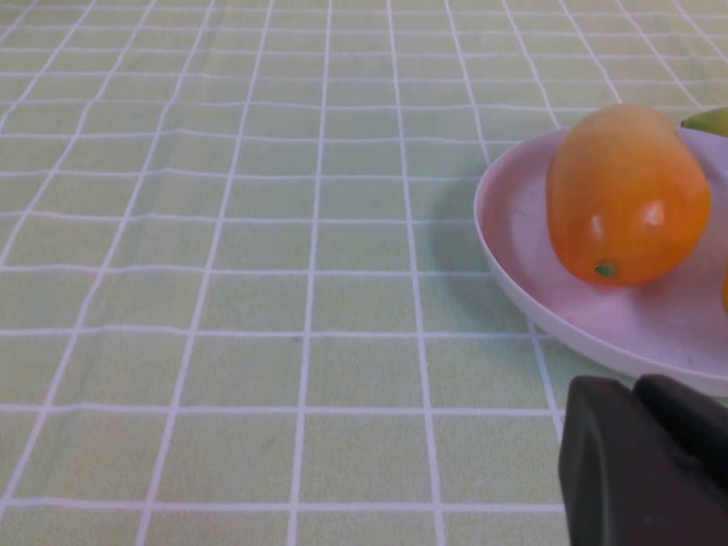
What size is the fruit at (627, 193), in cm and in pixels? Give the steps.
Physical span ≈ 7.1 cm
Opposite edges: (551, 244), (690, 151)
Apparent span = √((690 - 551)² + (244 - 151)²) = 167 px
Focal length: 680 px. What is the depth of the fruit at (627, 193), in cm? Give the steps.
Distance = focal length × physical span / apparent span = 680 × 7.1 / 167 = 28.9 cm
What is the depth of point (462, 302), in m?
0.307
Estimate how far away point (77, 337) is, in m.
0.292
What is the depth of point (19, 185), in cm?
37.5
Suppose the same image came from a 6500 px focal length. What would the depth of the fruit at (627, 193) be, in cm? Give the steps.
Distance = focal length × physical span / apparent span = 6500 × 7.1 / 167 = 276.3 cm
